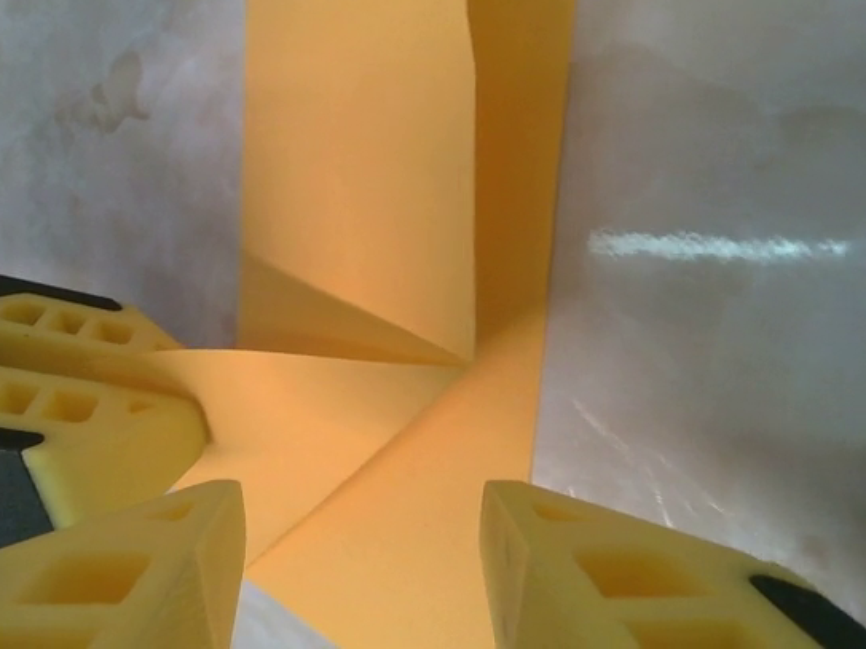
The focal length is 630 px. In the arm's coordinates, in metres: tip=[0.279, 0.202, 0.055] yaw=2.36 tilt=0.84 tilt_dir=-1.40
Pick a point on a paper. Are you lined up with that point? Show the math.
Paper: pixel (383, 259)
Where the gripper would land, going straight down: (515, 445)
Offset right in the picture ≈ -0.033 m
Offset up in the picture ≈ 0.038 m
Picture right, in the arm's axes = (cos(yaw), sin(yaw)) = (cos(2.36), sin(2.36)) = (-0.710, 0.704)
Picture up, in the arm's axes = (-sin(yaw), cos(yaw)) = (-0.704, -0.710)
Move = offset right × picture right + offset up × picture up = -0.033 × (-0.710, 0.704) + 0.038 × (-0.704, -0.710) = (-0.003, -0.050) m
New position = tip + move = (0.279, 0.202) + (-0.003, -0.050) = (0.276, 0.152) m
Distance to move = √((-0.003)² + (-0.050)²) = 0.050 m
Lined up (within 0.02 m)? 0.050 ≥ 0.02, so no
